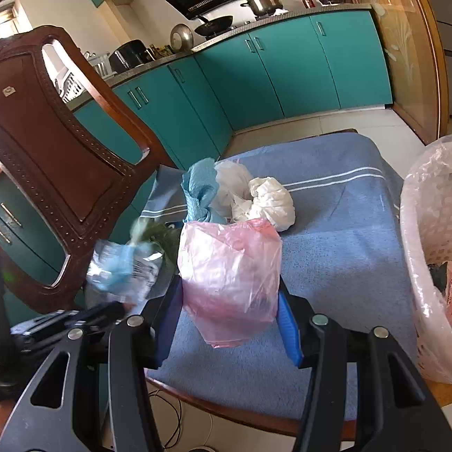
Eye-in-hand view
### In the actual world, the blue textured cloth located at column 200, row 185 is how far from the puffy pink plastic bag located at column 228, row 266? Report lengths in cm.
My estimate is 11.6 cm.

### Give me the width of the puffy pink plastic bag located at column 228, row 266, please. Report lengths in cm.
Close to 5.0 cm.

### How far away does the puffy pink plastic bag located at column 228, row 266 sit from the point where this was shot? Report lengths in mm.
Its depth is about 103 mm.

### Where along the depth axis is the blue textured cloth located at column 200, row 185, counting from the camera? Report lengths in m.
That's 0.200 m.

